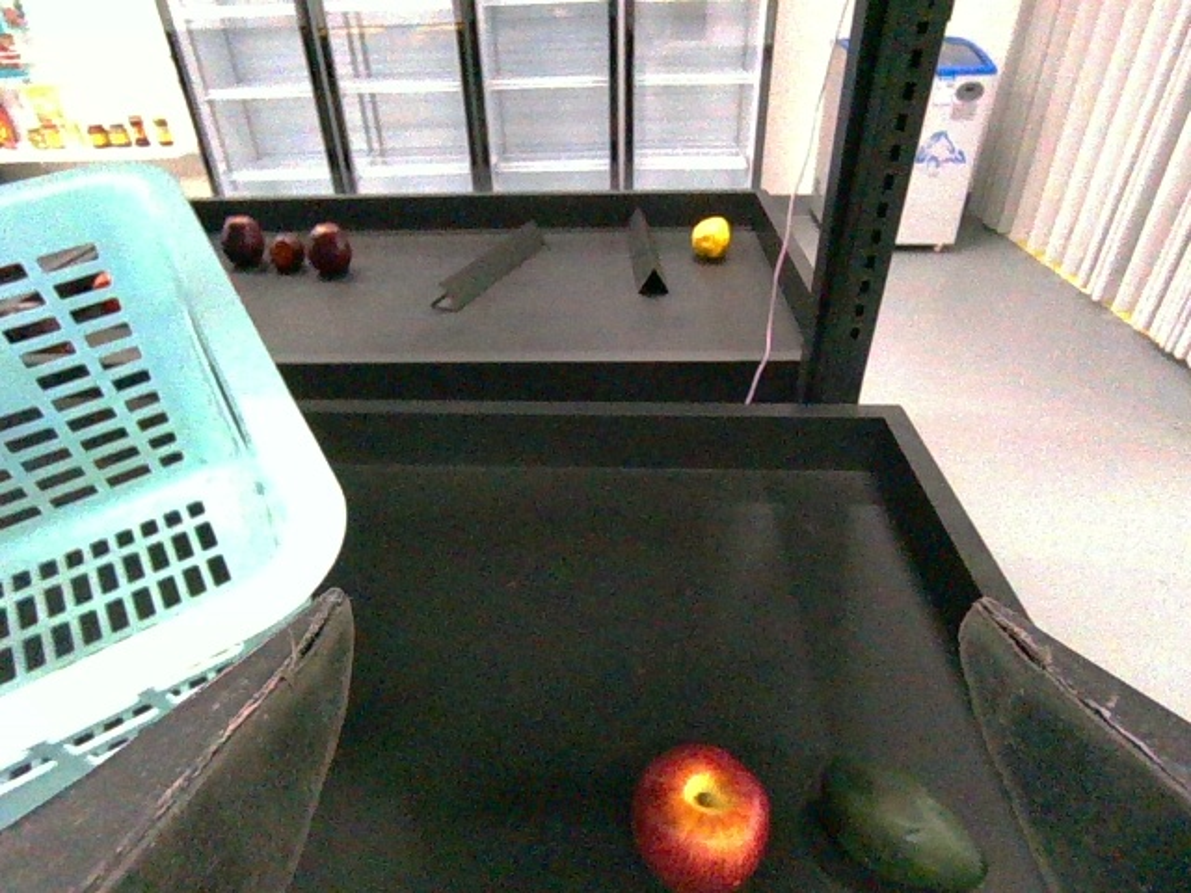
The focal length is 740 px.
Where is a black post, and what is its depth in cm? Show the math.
Position in the image: (866, 186)
Edges: (828, 193), (903, 205)
Apparent span = sqrt((903 - 828)**2 + (205 - 193)**2) = 76 px
True span ~ 6.9 cm
Depth = focal length * true span / apparent span = 740 * 6.9 / 76 = 67.2 cm
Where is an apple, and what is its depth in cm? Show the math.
Position in the image: (698, 817)
Edges: (633, 818), (769, 818)
Apparent span = 769 - 633 = 136 px
True span ~ 7.9 cm
Depth = focal length * true span / apparent span = 740 * 7.9 / 136 = 43.0 cm
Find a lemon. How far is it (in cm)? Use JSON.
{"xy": [709, 235], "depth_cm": 129.5}
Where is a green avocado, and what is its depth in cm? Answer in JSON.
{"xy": [903, 825], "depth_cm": 43.0}
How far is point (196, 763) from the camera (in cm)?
6.7
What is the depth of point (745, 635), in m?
0.614
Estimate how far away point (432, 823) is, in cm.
47.8
